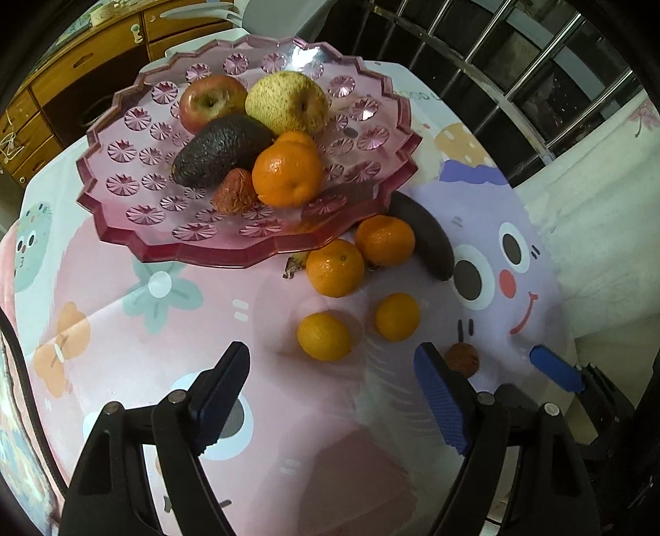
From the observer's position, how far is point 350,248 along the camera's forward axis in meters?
0.169

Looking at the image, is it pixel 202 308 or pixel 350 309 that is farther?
pixel 350 309

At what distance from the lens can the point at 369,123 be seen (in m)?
0.195

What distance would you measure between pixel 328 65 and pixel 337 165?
0.443 ft

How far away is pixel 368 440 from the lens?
16.8cm

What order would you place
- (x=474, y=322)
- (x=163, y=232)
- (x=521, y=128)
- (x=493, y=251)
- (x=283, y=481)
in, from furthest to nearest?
(x=521, y=128)
(x=493, y=251)
(x=474, y=322)
(x=283, y=481)
(x=163, y=232)

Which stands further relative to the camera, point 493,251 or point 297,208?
point 493,251

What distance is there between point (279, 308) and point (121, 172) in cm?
17.1

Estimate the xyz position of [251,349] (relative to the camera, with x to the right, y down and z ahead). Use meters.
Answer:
(-0.054, 0.050, 0.170)

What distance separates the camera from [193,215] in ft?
0.514

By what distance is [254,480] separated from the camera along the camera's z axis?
142 mm

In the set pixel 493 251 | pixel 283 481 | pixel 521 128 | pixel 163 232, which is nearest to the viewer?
pixel 163 232

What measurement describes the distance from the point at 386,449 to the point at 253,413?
110 mm

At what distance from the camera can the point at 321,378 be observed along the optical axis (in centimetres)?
17.4

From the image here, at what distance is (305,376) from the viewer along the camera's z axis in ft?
0.567

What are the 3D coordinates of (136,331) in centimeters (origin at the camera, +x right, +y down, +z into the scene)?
(-14.9, 4.0, 15.3)

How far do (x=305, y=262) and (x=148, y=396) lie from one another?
0.535ft

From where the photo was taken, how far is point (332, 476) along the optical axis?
154 mm

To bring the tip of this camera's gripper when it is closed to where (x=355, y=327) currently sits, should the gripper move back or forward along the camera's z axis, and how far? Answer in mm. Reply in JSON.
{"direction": "forward", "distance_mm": 59}

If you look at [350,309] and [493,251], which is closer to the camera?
[350,309]

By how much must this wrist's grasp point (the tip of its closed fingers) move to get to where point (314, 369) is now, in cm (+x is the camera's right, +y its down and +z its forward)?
(-1.0, 3.0, 4.5)

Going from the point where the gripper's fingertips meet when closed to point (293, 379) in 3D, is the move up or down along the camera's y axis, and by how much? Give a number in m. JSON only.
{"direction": "down", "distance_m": 0.036}

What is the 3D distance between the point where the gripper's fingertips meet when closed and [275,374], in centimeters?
6.2

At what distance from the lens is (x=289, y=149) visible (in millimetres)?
139

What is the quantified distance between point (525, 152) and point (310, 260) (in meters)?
0.465

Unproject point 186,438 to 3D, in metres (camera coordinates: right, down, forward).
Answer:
(-0.042, 0.047, 0.055)

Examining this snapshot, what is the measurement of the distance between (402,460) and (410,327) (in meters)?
0.119
